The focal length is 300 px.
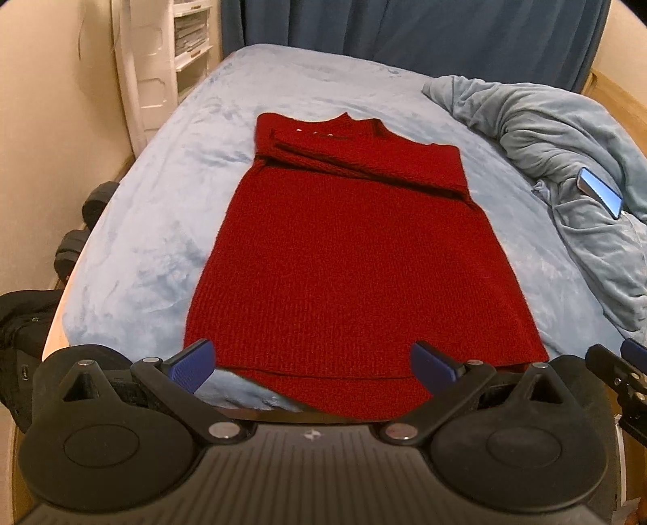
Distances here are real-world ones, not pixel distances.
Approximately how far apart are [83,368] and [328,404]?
0.257 meters

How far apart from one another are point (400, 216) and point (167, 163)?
1.442 ft

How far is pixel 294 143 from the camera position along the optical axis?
51.3 cm

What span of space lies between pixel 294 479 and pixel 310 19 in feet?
5.175

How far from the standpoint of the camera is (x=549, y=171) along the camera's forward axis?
63.5cm

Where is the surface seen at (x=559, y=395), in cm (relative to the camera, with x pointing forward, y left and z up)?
(6.5, -7.6, -3.9)

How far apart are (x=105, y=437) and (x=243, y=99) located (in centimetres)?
85.1

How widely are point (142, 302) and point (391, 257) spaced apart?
0.339m

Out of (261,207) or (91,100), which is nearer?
(261,207)

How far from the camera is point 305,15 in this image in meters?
1.029

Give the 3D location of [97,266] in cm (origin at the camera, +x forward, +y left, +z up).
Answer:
(34.6, 30.9, 0.7)

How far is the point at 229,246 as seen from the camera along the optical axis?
1.256 ft

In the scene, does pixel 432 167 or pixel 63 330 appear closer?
pixel 63 330

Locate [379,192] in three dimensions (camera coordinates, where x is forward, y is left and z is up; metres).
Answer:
(0.517, -0.114, 0.142)

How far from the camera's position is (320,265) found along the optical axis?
0.393 m

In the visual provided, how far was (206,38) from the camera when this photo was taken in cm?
106.2

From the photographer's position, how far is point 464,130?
2.863 ft

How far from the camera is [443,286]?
1.324 feet

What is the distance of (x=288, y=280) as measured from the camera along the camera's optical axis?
36.9 cm

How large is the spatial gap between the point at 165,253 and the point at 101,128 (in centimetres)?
90.1

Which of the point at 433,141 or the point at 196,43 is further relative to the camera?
the point at 196,43

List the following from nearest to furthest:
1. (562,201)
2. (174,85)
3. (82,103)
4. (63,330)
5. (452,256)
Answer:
1. (63,330)
2. (452,256)
3. (562,201)
4. (82,103)
5. (174,85)

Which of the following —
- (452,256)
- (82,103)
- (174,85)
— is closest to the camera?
(452,256)
